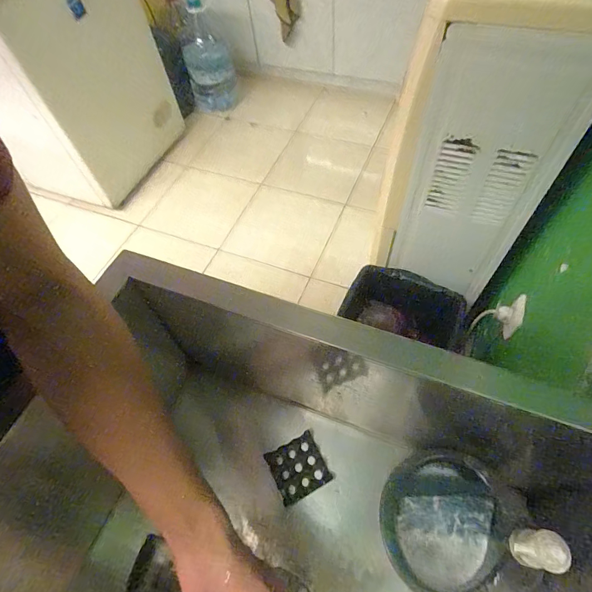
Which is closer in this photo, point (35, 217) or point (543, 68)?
point (35, 217)

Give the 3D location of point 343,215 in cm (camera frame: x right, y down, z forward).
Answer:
(20.9, -35.6, 165.7)

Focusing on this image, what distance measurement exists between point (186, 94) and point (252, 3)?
55.2 centimetres

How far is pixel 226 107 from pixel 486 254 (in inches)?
65.82

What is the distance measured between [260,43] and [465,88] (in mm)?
1903

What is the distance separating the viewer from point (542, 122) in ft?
1.976

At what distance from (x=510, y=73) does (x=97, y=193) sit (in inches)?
62.21

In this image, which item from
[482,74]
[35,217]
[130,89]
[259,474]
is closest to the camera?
[35,217]

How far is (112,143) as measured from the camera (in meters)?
1.681

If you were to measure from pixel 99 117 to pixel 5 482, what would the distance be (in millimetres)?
1551

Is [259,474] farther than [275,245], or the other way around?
[275,245]

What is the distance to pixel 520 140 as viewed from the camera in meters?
0.630

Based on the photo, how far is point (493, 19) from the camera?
0.518 metres

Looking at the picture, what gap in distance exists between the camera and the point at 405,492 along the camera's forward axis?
42.1cm

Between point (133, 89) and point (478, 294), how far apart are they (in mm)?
1641

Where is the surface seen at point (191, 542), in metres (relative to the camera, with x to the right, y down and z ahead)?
(-0.093, 0.220, 0.336)

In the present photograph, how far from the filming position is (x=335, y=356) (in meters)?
0.581

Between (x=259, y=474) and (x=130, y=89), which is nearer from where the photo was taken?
(x=259, y=474)

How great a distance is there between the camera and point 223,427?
54.8 centimetres

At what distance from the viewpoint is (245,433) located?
548mm

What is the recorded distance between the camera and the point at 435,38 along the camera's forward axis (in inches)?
24.04

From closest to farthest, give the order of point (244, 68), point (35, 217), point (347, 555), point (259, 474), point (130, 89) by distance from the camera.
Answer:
point (35, 217), point (347, 555), point (259, 474), point (130, 89), point (244, 68)

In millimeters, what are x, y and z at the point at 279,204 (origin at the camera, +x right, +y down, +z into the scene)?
(-79, -427, 1755)
